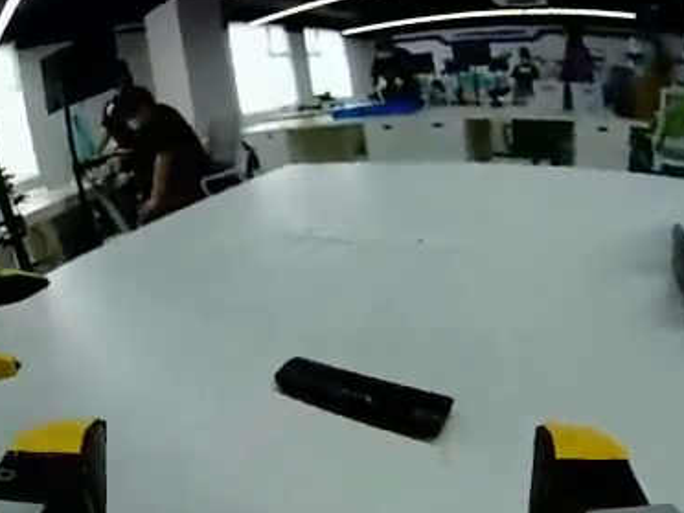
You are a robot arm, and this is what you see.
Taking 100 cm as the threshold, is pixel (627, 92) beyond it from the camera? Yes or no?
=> yes
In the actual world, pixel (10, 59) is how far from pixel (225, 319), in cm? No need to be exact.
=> 424
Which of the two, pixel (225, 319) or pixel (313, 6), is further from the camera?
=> pixel (313, 6)
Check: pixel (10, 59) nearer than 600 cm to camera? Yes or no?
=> yes
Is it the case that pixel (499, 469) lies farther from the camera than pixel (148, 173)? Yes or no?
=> no
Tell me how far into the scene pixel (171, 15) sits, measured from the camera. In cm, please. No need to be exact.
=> 297
